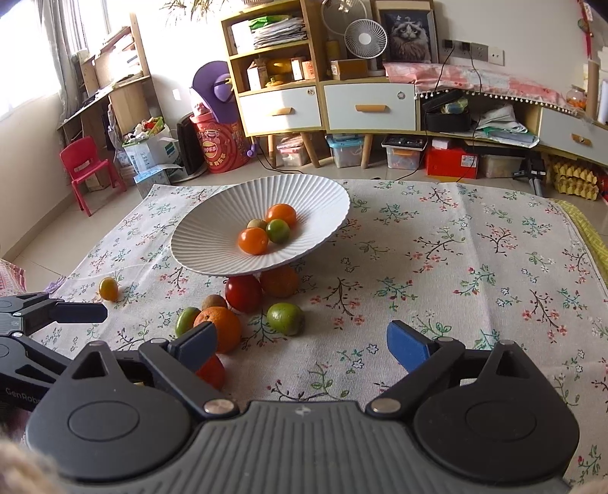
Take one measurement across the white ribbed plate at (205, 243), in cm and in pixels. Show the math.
True span ≈ 20.0 cm
Edges: (170, 249), (350, 202)
Span in the image = √((350 − 170)² + (249 − 202)²) = 186 px
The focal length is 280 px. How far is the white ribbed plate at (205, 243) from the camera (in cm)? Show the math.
Depth = focal length × true span ÷ span in the image = 280 × 20.0 ÷ 186 = 30.1 cm
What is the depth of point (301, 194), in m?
0.359
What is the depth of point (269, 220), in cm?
32.8
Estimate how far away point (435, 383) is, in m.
0.062
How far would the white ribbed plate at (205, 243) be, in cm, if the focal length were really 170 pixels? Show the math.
Depth = focal length × true span ÷ span in the image = 170 × 20.0 ÷ 186 = 18.3 cm
